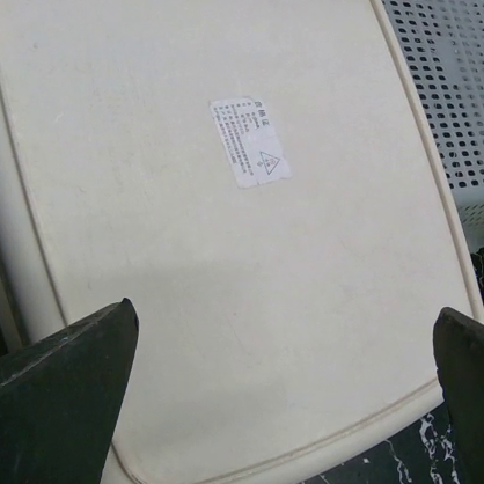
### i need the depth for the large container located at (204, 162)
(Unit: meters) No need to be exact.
0.24 meters

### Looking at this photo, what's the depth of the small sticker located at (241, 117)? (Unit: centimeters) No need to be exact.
25 centimeters

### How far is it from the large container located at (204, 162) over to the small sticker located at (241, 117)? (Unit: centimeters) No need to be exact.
3 centimeters

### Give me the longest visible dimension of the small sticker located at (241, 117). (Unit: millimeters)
46 millimeters

